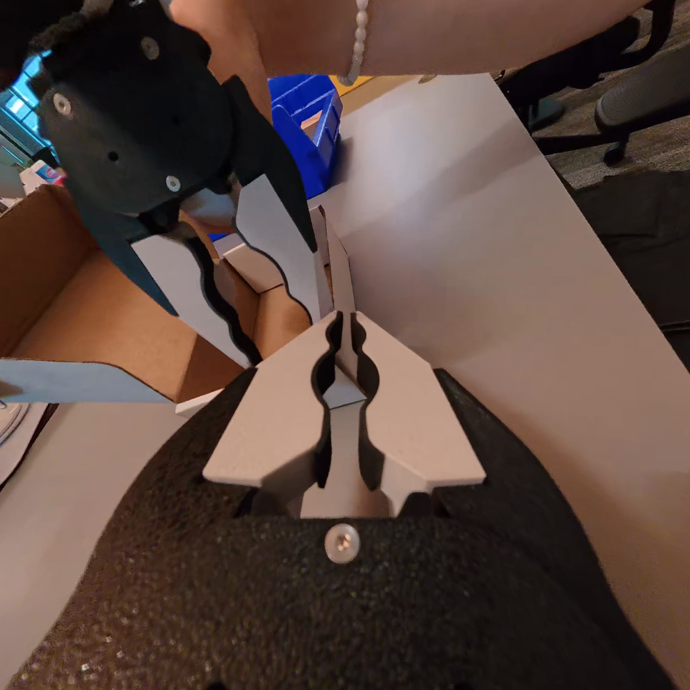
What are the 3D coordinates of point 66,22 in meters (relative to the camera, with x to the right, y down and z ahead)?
(-0.083, -0.096, 0.087)

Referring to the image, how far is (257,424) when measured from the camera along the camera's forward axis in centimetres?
7.7

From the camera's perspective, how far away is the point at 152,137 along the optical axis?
0.115 meters

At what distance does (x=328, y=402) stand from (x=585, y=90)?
222.0 cm

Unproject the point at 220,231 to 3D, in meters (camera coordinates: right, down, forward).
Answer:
(-0.080, -0.074, 0.187)

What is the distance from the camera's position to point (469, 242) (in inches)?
8.58

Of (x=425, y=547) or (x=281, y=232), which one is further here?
(x=281, y=232)

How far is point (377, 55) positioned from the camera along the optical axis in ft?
0.606

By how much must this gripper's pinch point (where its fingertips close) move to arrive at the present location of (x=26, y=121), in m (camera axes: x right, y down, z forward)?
(-5.166, -3.617, 4.547)

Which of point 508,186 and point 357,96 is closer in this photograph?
point 508,186

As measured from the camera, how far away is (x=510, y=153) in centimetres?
25.5

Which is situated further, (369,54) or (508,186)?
(508,186)

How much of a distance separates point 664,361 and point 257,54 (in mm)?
249

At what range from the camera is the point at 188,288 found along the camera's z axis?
0.149 metres

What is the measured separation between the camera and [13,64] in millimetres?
76

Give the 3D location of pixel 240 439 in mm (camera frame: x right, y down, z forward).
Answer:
(-26, 24, 73)

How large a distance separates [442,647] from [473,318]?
16.8 centimetres

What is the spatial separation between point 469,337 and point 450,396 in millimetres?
102

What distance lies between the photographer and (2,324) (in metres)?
0.174

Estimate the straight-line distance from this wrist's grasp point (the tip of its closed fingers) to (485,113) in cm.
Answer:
32.0

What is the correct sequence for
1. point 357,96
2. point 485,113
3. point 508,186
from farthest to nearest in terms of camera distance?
point 357,96 > point 485,113 > point 508,186

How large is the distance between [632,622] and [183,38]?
9.87 inches

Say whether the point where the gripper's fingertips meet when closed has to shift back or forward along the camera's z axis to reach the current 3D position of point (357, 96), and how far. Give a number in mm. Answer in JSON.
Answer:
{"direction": "forward", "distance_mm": 401}

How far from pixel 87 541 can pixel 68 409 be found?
0.699ft

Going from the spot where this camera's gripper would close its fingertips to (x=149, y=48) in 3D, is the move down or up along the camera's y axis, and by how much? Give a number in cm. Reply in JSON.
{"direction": "up", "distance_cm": 9.2}

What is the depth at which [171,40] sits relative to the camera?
103 millimetres

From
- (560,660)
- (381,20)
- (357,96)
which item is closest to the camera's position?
(560,660)
